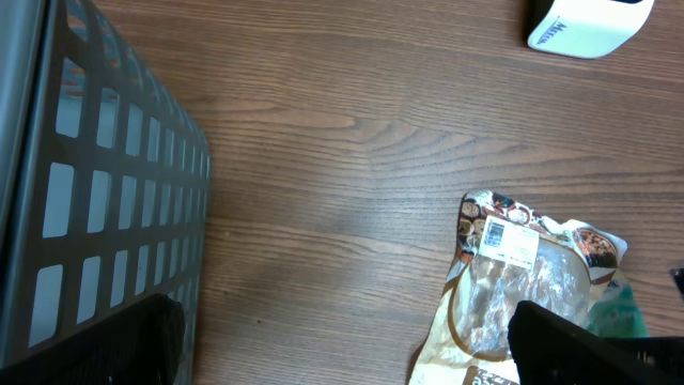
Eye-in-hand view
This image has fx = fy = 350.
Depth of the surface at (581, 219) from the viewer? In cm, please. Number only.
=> 36.6
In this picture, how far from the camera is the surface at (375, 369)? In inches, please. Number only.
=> 13.7
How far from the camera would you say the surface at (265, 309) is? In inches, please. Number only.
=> 13.7
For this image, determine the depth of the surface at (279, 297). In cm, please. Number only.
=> 34.9
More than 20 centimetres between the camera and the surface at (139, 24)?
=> yes
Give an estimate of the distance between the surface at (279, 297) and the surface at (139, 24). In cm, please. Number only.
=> 32.0
